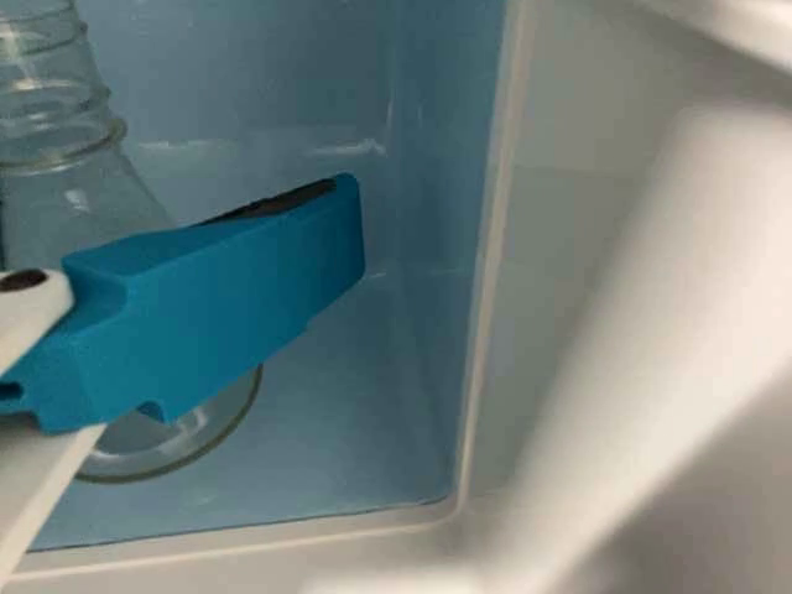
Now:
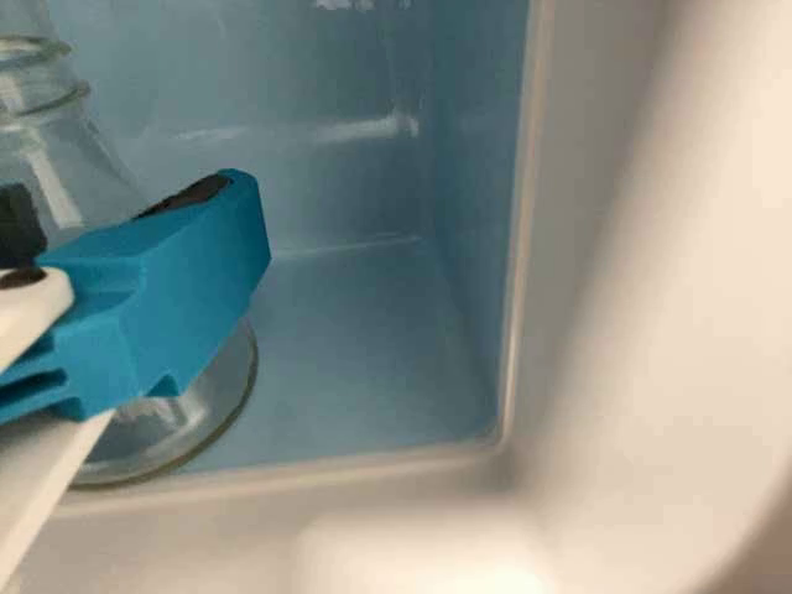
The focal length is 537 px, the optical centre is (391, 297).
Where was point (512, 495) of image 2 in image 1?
[465, 554]
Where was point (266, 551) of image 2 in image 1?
out of view
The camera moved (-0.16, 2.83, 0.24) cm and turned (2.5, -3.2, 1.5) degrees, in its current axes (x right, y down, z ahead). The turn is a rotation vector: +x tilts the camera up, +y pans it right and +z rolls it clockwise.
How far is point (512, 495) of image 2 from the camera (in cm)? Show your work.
Match in image 1: (465, 554)
Lens distortion: small
Corrected for the turn = (465, 554) rotated by (-2.5, 3.2, -1.5) degrees = (505, 584)
Disparity in y = 584 − 495 = 89 px
Pixels from centre = 584 − 297 = 287 px
Depth = (focal length × move down − pixels from centre × move ahead) / disparity = (537 × 2.83 − 287 × 0.24) / 89 = (1519.71 − 68.88) / 89 = 1450.83 / 89 = 16.3 cm
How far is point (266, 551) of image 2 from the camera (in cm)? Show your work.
Match in image 1: out of view, so can't triangulate
Depth by eye ≈ 16.5 cm
